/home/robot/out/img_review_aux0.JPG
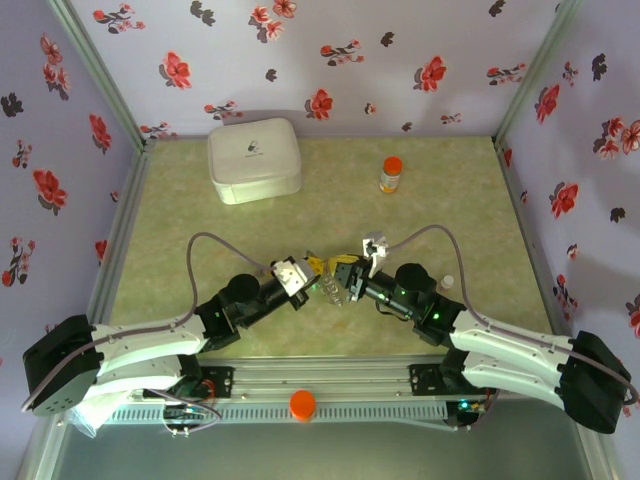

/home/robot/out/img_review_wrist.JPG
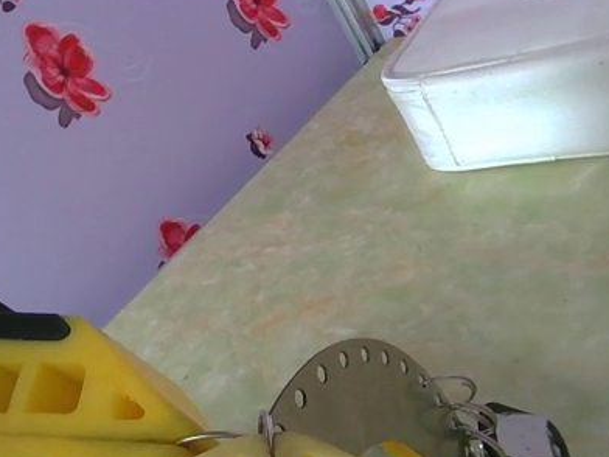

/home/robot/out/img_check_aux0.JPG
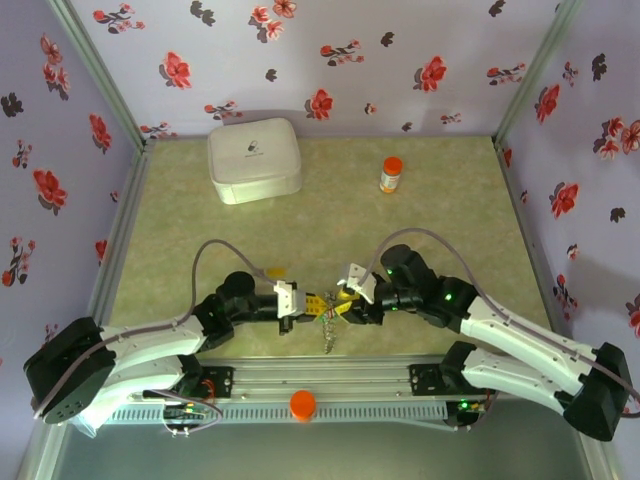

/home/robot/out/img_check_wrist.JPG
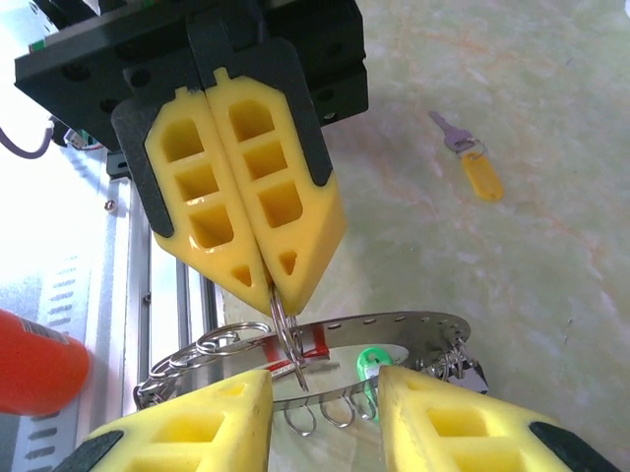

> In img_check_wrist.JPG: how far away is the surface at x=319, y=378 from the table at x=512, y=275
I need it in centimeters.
15.1 centimeters.
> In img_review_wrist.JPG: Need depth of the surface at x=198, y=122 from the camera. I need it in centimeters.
77.7 centimeters.
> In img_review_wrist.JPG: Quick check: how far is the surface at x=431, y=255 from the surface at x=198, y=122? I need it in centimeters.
42.8 centimeters.
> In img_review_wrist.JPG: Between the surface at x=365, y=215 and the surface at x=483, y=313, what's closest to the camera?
The surface at x=483, y=313.
